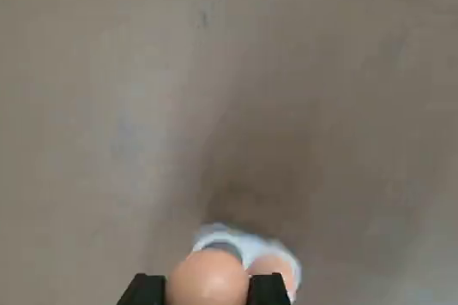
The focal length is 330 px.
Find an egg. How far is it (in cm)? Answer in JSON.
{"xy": [207, 285], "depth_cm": 12.4}
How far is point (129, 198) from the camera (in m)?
0.310
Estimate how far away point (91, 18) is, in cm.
27.9
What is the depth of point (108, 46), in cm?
28.5
